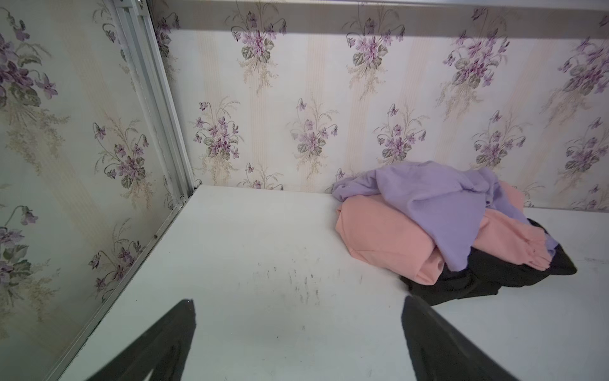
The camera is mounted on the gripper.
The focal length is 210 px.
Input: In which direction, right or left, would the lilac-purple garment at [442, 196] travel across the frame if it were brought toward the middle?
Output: left
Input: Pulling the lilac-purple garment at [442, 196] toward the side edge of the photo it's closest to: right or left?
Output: right
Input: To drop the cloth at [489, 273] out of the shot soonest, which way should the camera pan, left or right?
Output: left
